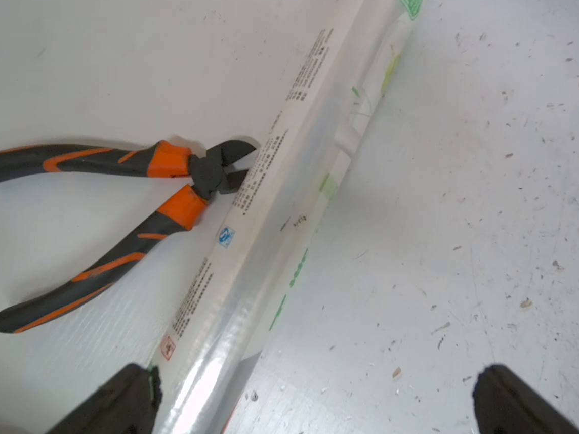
Question: please estimate depth for the diagonal cutting pliers seen at (x=182, y=208)
Roughly is fine.
Answer: 0.19 metres

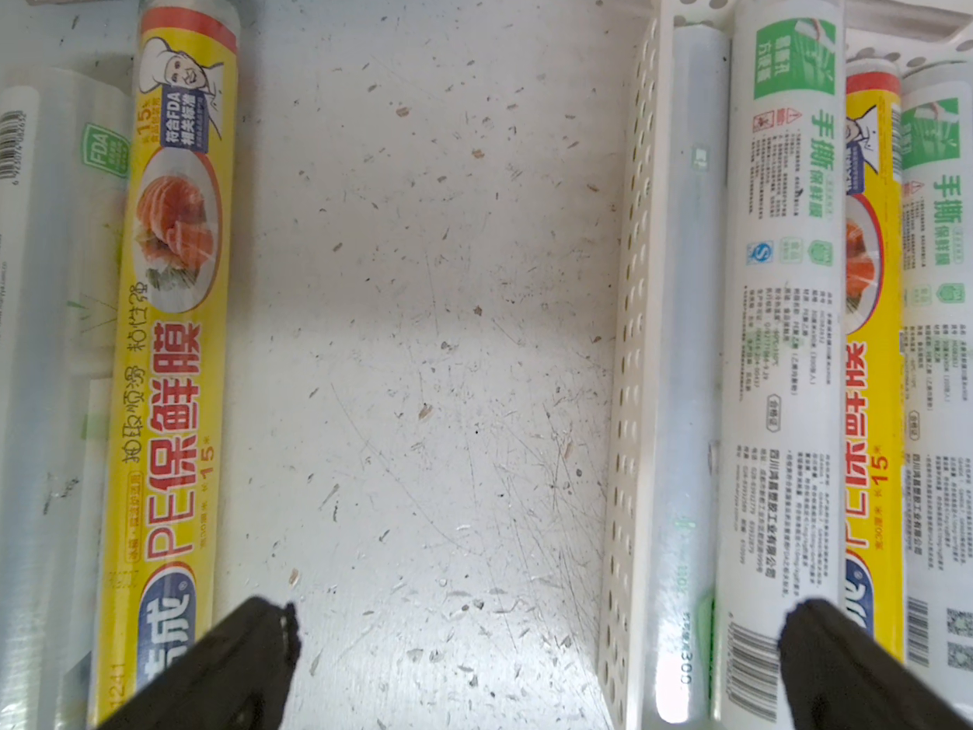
Question: please estimate depth for the yellow roll seen at (x=173, y=318)
Roughly is fine.
Answer: 0.22 metres

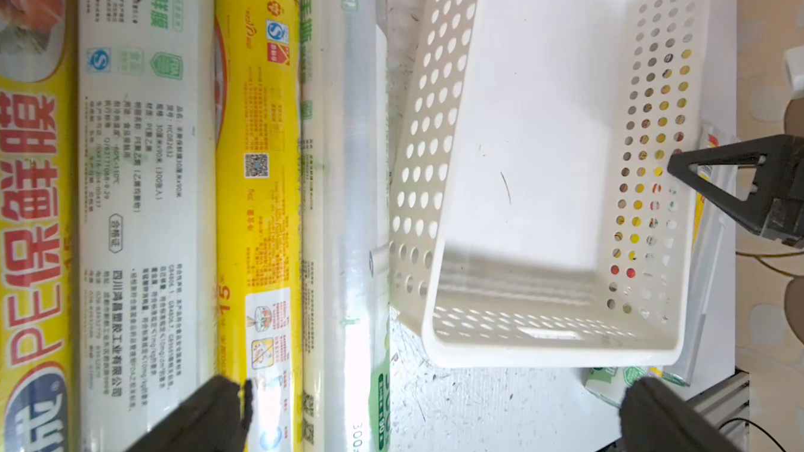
Question: please estimate depth for the basket seen at (x=539, y=124)
Roughly is fine.
Answer: 0.36 metres

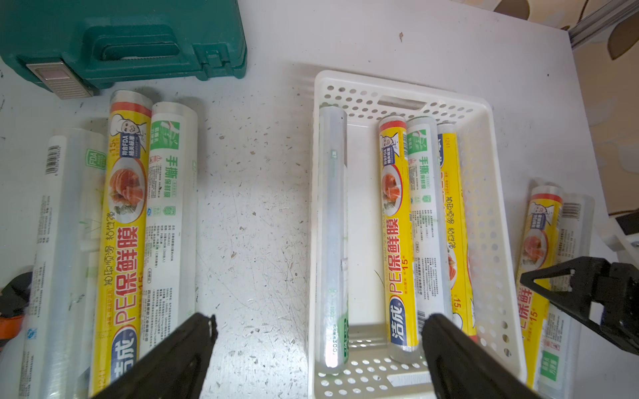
Question: please estimate depth for the white perforated basket seen at (x=403, y=92)
Roughly is fine.
Answer: 0.29 metres

